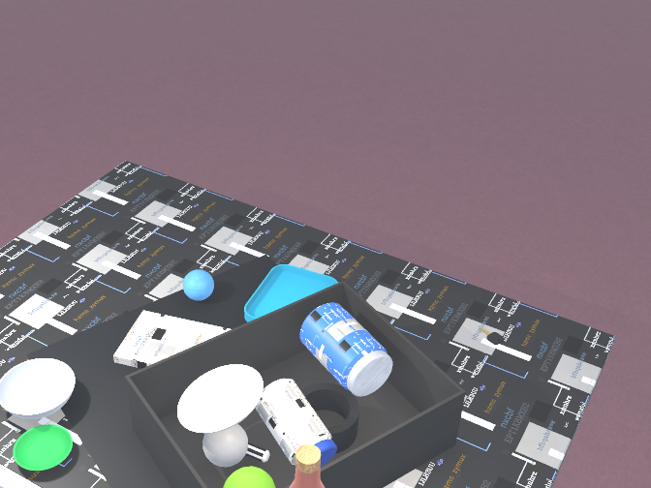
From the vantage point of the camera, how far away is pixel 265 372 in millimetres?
1442

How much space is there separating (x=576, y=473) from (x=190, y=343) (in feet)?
3.573

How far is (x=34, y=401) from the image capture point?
1.372 metres

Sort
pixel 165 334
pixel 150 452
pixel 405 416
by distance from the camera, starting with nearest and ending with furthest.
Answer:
pixel 150 452
pixel 405 416
pixel 165 334

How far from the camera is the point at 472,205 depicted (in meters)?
2.943

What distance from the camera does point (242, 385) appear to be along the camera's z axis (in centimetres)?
129.6

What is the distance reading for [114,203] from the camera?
5.969 feet

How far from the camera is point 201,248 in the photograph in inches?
67.24

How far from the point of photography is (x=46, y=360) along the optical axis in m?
1.398

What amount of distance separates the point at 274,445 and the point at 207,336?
0.256 m

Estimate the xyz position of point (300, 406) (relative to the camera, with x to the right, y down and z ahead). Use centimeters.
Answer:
(-3.5, 23.3, 124.1)

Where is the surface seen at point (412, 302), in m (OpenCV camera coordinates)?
(0.160, 0.108, 1.599)

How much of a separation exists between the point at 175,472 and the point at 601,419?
4.451ft

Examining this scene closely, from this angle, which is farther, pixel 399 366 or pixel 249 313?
pixel 249 313

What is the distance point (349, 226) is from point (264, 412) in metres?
1.618

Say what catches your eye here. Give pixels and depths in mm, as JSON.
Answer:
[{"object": "ball", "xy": [198, 285], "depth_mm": 1545}, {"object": "bowl", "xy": [220, 398], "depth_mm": 1291}]

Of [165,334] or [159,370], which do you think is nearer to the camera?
[159,370]

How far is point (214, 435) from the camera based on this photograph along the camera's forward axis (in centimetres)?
124.3
